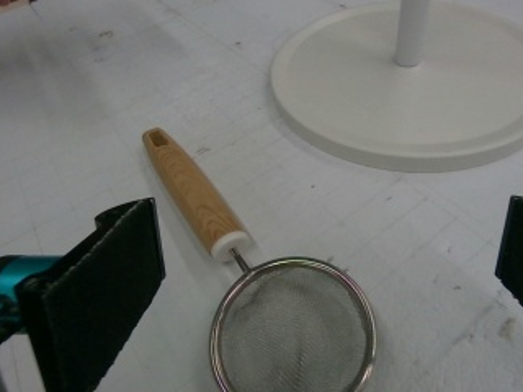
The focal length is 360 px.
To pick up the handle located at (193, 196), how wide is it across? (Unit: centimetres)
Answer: 2.3
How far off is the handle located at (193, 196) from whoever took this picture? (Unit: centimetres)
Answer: 19.2
